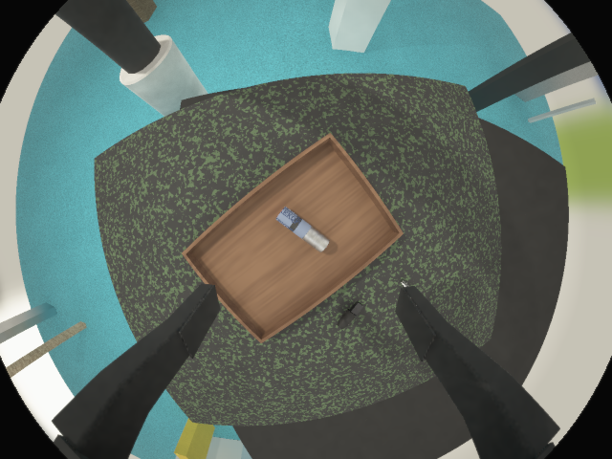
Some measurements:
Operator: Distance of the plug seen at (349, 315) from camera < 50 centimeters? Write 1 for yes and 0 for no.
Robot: 1
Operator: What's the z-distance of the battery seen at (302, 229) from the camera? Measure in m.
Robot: Estimated at 0.175 meters.
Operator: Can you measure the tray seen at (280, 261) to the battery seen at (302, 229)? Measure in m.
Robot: It's about 0.039 meters.
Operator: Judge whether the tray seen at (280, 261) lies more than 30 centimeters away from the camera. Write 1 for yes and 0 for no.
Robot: 0
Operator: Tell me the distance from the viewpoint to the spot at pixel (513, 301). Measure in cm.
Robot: The spot at pixel (513, 301) sits about 23.5 centimeters away.
